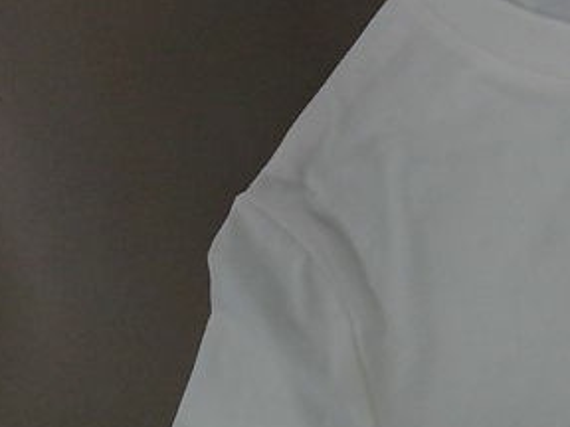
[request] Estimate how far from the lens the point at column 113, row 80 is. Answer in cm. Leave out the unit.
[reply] 42.5
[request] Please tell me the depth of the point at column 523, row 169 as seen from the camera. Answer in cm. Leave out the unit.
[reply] 33.2
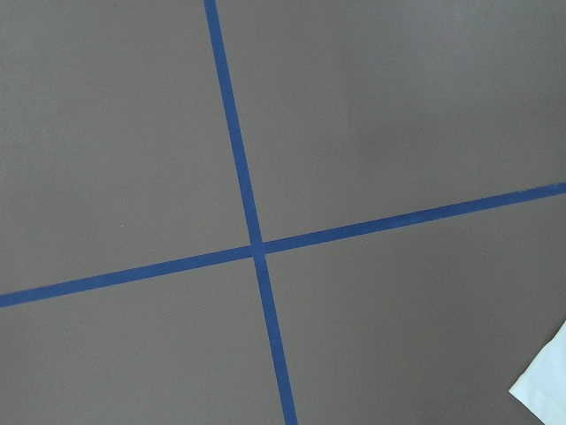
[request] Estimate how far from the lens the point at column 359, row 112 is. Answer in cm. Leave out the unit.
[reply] 36.6
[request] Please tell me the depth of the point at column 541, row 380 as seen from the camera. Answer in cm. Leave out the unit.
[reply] 35.3
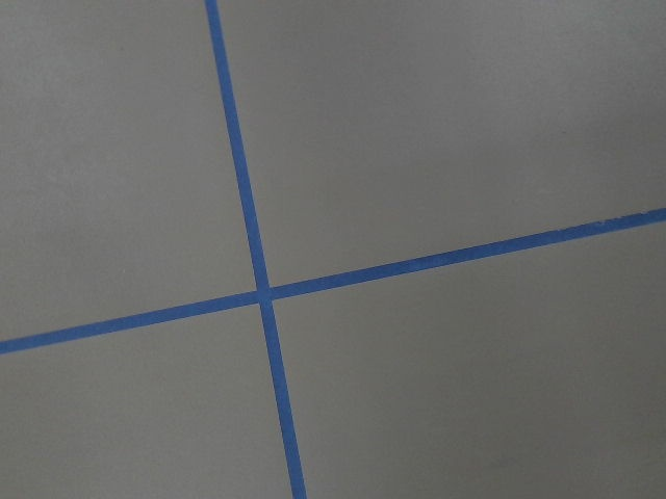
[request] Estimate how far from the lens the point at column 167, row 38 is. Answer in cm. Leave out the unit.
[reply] 41.5
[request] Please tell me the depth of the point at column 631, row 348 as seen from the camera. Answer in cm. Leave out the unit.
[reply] 36.8
